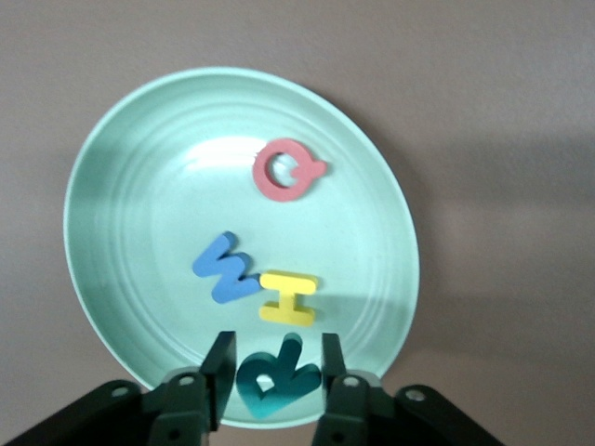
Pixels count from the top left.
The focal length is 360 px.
**Please report the distance between the lens and the red Q-like letter near (286, 170). A rough figure will do. Tell me briefly.**
Somewhere near 8 inches.

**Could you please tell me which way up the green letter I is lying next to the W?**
The letter I next to the W is actually yellow, not green.

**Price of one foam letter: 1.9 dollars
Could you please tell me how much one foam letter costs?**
One foam letter costs 1.9 dollars.

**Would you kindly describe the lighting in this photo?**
A bright light reflects off the plate as a glare spot, and soft shadows fall to the right of the plate.

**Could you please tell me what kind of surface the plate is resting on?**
The plate is resting on a plain, smooth, brownish-grey surface.

